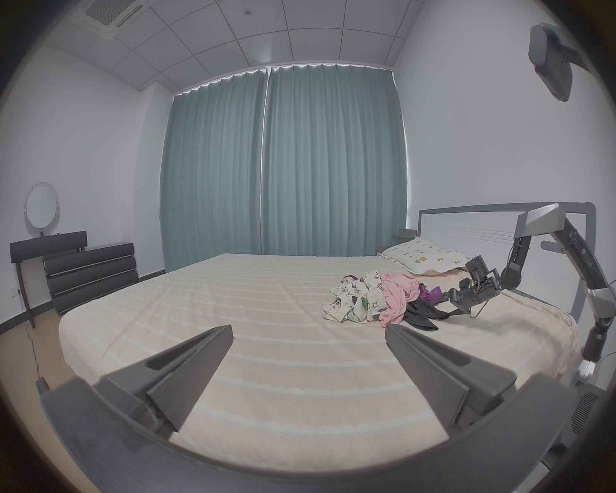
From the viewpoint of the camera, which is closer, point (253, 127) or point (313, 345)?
point (313, 345)

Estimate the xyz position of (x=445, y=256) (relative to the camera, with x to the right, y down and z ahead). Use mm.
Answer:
(895, 63, 887)

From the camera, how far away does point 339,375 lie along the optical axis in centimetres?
29.1

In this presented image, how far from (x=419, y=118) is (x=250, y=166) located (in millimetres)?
1935

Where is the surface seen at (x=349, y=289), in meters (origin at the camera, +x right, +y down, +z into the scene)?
(0.165, 0.167, 0.629)

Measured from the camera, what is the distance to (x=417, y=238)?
54.54 inches

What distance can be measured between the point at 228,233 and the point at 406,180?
7.329ft

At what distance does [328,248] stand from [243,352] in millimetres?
1598

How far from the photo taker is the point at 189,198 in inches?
74.87

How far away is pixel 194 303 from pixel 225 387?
0.428 m

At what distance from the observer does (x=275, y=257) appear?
1.476 metres

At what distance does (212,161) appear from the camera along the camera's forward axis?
180.4 cm

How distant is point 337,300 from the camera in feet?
1.802

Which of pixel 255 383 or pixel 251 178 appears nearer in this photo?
pixel 255 383

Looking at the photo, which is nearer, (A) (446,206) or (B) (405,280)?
(B) (405,280)

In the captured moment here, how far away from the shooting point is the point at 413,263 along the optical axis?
963 mm

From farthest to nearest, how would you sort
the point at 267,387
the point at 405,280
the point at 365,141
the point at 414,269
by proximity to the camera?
the point at 365,141, the point at 414,269, the point at 405,280, the point at 267,387

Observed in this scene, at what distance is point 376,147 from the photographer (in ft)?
5.473

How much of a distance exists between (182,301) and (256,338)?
1.296 ft

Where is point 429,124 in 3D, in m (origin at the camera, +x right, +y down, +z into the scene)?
(1.126, -1.134, 1.100)

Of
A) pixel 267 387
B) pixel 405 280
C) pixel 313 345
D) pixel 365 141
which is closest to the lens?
pixel 267 387

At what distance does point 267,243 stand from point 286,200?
0.547 meters

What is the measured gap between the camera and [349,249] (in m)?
1.872
